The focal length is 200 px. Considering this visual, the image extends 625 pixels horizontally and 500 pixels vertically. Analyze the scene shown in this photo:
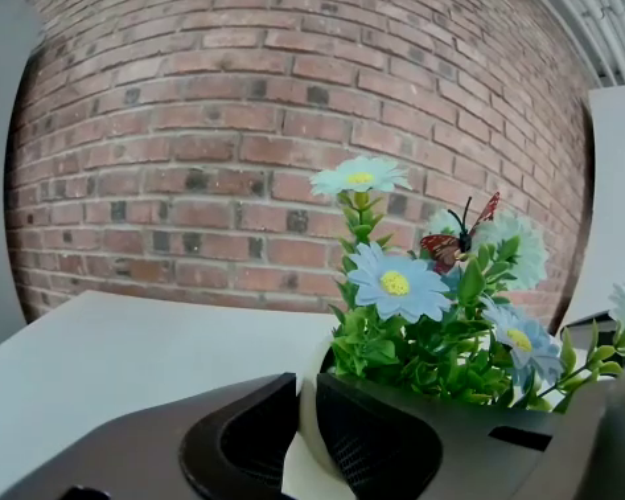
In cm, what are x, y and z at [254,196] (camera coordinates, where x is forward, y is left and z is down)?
(34.1, 10.1, -9.6)

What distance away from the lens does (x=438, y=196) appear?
0.40 m

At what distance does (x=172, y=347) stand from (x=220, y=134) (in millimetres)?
349

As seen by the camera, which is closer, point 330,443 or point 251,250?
point 330,443

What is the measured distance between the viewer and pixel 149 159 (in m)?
0.29

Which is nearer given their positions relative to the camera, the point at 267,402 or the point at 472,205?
the point at 267,402

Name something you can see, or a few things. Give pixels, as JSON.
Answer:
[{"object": "flowers", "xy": [430, 324]}]

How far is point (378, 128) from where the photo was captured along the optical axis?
0.35 meters

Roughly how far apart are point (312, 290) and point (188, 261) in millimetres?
250

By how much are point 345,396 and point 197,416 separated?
0.06 m

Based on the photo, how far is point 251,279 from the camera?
36.8 cm

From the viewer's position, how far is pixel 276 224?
35.7 centimetres

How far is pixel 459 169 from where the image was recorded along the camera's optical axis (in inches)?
15.43

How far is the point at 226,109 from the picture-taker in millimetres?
303

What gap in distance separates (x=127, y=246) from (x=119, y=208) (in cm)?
7.9

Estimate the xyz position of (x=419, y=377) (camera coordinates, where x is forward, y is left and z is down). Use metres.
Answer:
(0.101, -0.068, 0.076)

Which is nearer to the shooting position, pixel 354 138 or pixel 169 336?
pixel 169 336

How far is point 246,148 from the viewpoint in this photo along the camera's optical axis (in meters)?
0.32
